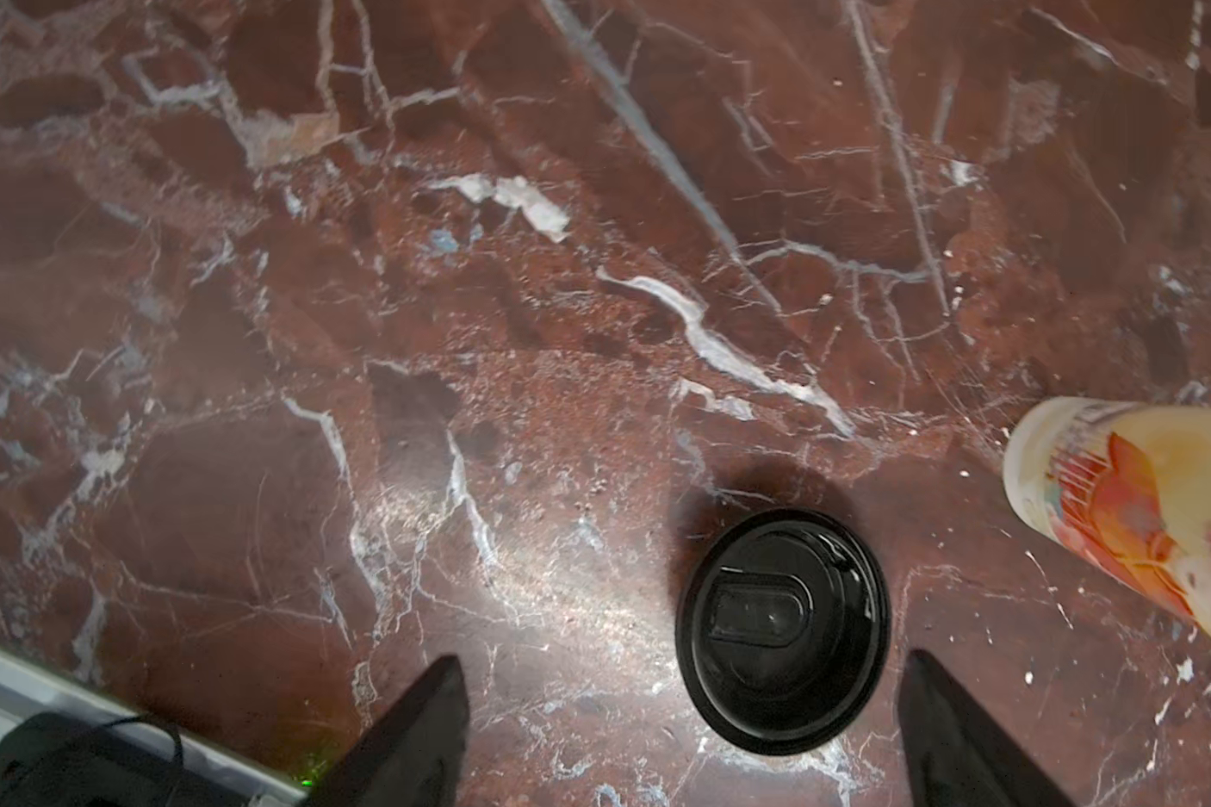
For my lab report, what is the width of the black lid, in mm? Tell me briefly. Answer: The physical width of the black lid comes out to 88 mm.
